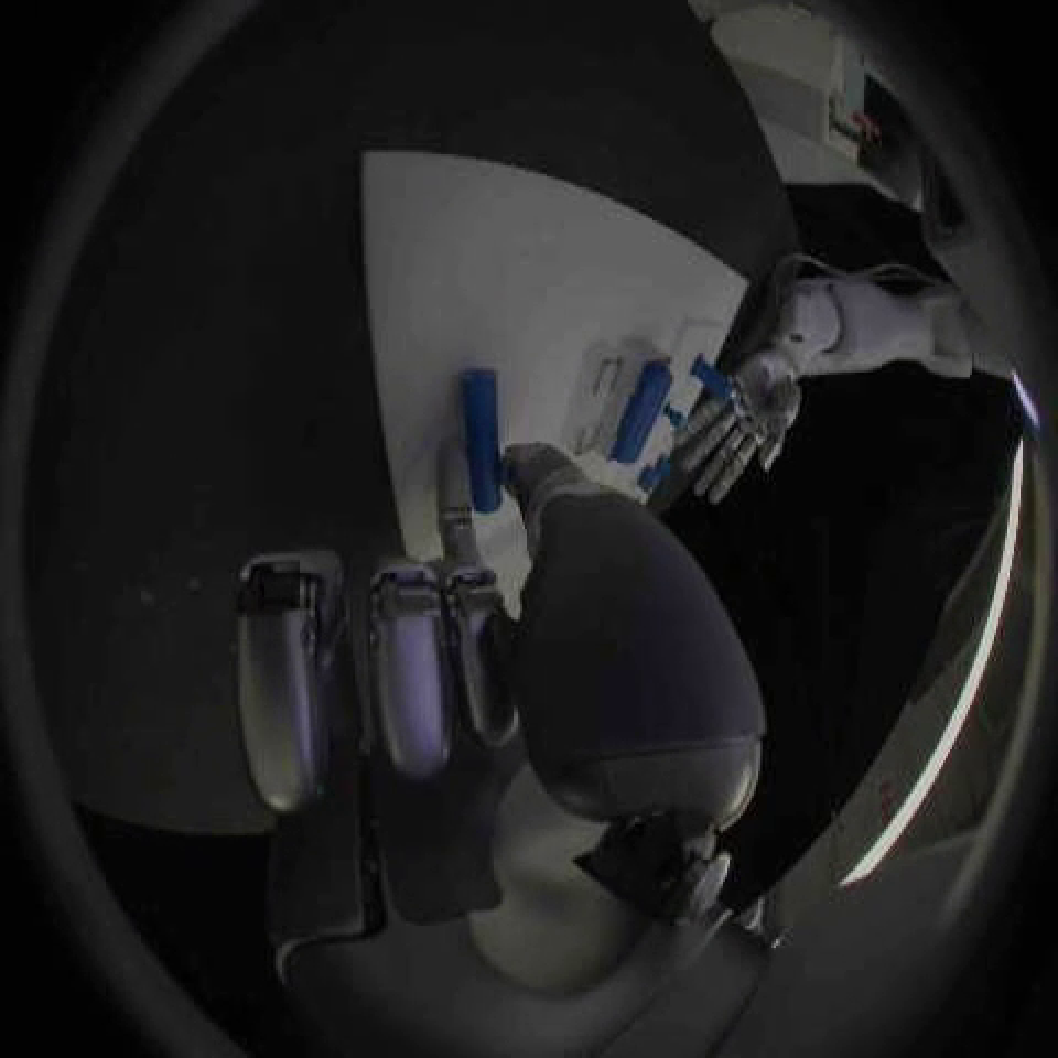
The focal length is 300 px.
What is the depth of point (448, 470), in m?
0.130
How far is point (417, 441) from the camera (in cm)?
12.1
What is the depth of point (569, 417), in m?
0.181
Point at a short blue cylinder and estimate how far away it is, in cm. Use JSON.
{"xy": [477, 411], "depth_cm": 11.5}
